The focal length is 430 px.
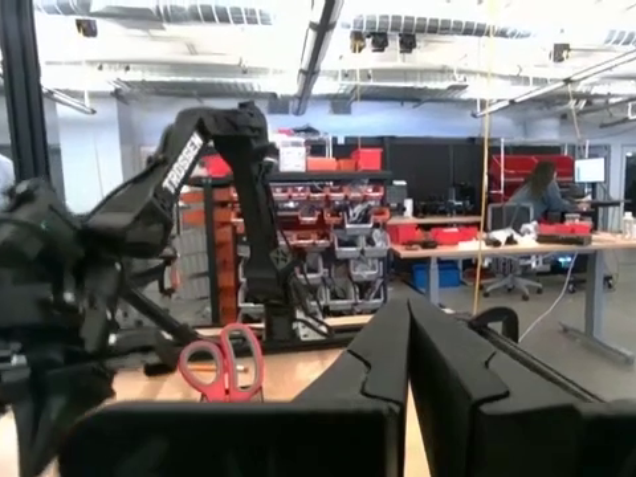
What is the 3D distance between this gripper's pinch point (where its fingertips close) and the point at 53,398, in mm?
367

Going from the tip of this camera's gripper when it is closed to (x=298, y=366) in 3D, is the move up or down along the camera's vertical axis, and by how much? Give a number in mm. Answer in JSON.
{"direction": "down", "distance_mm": 182}

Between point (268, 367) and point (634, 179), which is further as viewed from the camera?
point (634, 179)

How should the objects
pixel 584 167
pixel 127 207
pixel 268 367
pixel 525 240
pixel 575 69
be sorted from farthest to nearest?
pixel 575 69 > pixel 584 167 > pixel 525 240 > pixel 268 367 > pixel 127 207

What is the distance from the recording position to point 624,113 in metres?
4.764

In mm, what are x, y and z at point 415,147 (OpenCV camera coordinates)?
(1061, -982, 4571)

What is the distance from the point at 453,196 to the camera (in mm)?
4458

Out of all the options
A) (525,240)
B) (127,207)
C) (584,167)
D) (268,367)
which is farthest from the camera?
(584,167)

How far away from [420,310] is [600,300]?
3.197m

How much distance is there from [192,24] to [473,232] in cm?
279.0

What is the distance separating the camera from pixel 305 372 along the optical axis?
0.658 meters

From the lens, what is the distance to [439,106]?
4865 millimetres

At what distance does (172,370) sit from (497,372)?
27.62 inches

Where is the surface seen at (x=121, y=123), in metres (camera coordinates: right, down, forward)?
(-2.145, -1.262, 4.953)

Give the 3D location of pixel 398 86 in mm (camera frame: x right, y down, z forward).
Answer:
(894, -1677, 4682)

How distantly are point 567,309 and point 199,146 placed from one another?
11.775 feet

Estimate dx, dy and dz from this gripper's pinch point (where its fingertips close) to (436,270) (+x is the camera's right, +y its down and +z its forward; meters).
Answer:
(0.727, 0.185, 2.532)

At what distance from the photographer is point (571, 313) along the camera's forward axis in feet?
10.590

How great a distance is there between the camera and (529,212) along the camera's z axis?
280.7 centimetres

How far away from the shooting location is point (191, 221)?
2.728 meters

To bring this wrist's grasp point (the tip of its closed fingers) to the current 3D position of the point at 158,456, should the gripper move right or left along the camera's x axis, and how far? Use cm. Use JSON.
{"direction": "left", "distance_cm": 3.5}

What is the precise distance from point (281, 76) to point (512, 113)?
2.709 m

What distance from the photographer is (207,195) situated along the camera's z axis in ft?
8.265

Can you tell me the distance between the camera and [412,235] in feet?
8.265

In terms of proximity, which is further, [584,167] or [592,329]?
[584,167]

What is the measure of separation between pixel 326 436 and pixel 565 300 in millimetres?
4128

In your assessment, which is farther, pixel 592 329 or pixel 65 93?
pixel 65 93
